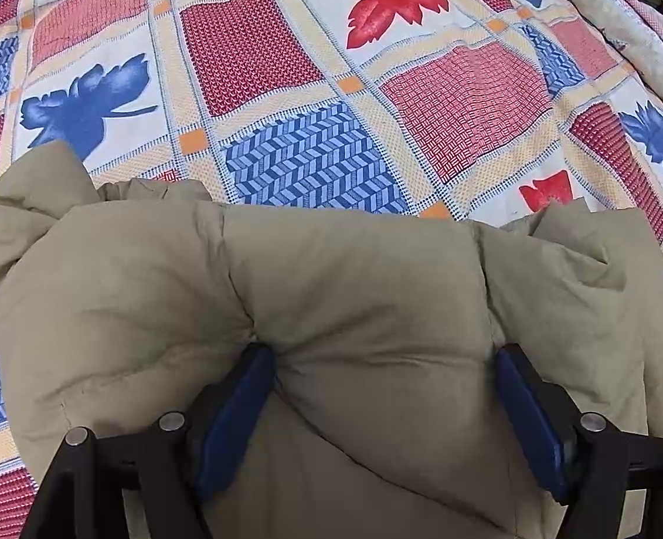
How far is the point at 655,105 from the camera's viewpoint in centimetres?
29.3

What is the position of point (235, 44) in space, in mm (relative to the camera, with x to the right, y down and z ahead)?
(-86, -183, 252)

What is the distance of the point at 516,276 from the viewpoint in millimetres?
113

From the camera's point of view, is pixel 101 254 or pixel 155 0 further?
pixel 155 0

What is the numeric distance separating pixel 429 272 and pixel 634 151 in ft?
1.077

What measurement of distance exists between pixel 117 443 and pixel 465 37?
1.155ft

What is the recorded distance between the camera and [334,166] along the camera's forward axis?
0.217 metres

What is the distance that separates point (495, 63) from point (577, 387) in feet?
0.877

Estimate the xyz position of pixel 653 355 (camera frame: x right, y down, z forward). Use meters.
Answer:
(0.127, 0.038, 0.100)

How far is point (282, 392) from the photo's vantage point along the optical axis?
12.6 centimetres

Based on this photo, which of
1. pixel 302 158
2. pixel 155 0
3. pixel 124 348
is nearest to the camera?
pixel 124 348

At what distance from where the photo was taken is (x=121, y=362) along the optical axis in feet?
0.321

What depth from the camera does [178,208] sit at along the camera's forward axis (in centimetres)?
11.7

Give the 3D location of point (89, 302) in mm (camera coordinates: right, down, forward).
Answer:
(-76, 11, 95)

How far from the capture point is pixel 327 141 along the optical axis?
222mm

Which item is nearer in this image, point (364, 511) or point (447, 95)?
point (364, 511)

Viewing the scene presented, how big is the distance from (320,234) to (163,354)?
0.065m

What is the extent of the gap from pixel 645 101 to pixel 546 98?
248 mm

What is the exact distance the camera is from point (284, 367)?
0.125m

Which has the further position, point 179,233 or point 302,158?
point 302,158

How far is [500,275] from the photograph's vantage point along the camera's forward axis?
11.6 cm

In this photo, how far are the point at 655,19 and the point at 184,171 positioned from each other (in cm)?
60.8

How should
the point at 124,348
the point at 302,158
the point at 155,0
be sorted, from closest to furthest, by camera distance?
the point at 124,348 < the point at 302,158 < the point at 155,0
